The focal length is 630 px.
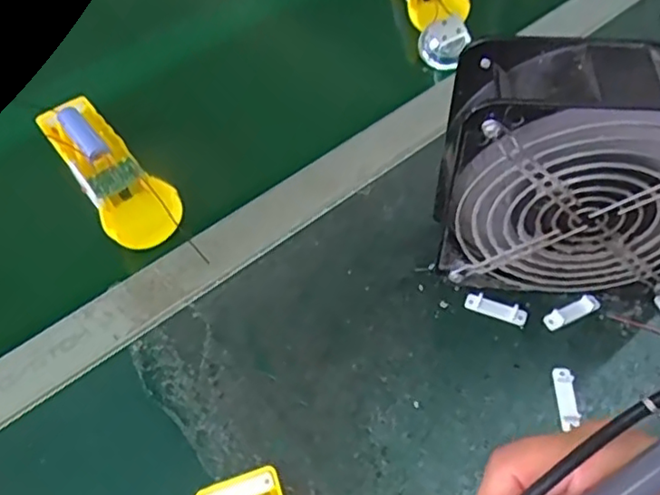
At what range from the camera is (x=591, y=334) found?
15.00 inches

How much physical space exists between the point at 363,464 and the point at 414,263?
0.134m

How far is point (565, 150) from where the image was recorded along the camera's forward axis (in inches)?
11.54

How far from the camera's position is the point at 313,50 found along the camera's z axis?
1685mm

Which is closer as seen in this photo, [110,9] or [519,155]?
[519,155]

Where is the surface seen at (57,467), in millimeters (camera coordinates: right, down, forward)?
(-149, 120, 342)

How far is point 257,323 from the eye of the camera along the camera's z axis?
0.388m

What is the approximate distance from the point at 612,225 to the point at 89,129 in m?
0.365

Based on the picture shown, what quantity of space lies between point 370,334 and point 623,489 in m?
0.190

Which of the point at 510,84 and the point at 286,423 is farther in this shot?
the point at 286,423

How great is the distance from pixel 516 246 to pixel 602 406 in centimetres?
10.3

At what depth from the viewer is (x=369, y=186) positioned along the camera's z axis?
1.472 ft

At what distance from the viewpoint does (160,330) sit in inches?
15.21

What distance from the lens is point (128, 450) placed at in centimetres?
34.6

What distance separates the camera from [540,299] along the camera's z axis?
39.7 centimetres

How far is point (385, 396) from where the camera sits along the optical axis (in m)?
0.358

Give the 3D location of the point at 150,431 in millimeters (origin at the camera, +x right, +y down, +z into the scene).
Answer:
(-101, 103, 351)

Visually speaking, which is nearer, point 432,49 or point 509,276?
point 509,276

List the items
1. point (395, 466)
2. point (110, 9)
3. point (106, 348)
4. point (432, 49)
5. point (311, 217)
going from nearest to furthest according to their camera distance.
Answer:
point (395, 466) < point (106, 348) < point (311, 217) < point (432, 49) < point (110, 9)

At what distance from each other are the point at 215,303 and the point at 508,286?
18.5 centimetres

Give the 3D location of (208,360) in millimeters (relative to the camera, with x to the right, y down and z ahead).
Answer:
(-73, 67, 374)

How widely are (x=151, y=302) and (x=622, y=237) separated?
11.07 inches

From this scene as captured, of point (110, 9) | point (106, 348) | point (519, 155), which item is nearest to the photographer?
point (519, 155)
